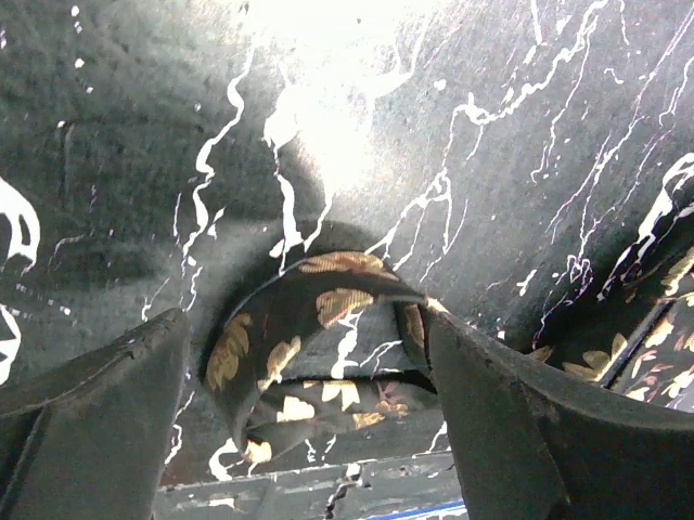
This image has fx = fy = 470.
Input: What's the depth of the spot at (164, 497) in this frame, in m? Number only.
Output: 0.227
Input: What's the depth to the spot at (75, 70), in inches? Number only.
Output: 4.7
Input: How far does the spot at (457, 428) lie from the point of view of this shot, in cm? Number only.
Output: 12.0
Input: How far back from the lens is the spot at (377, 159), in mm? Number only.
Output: 174
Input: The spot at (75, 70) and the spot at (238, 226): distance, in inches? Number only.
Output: 2.7
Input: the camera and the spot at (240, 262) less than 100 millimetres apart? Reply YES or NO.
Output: NO
